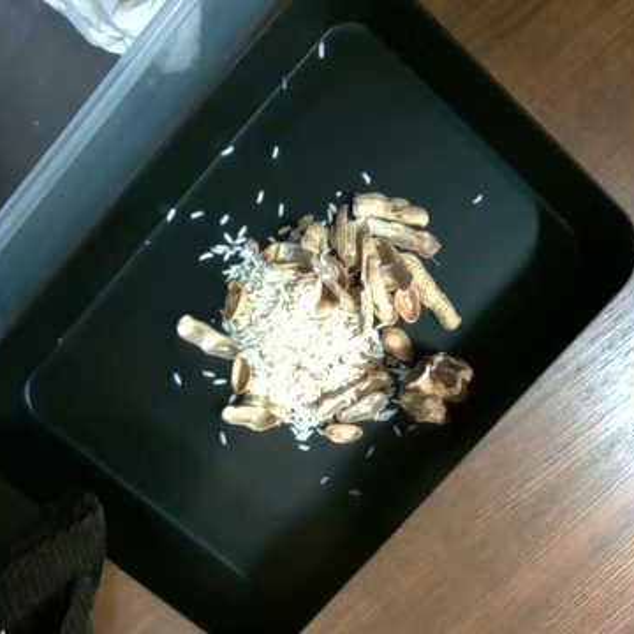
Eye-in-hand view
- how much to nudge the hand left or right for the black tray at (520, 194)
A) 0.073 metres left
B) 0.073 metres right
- B
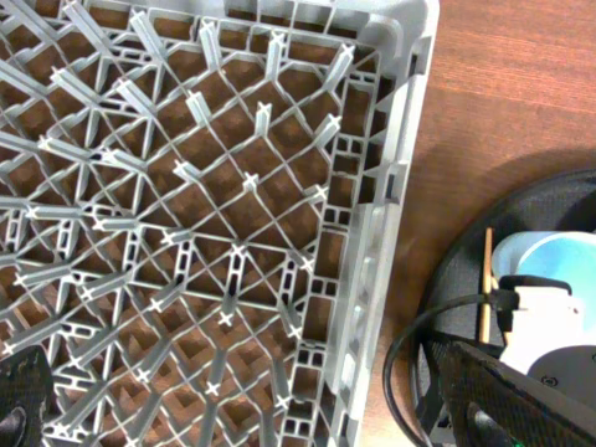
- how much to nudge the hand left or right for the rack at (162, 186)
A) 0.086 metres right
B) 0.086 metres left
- B
